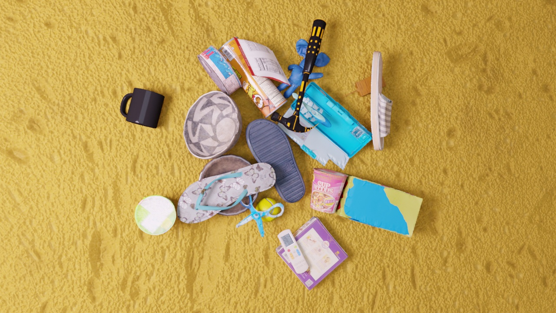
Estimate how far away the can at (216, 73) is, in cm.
103.1
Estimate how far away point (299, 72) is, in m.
1.06
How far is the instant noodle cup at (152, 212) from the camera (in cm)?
102.3
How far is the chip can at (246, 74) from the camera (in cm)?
107.0
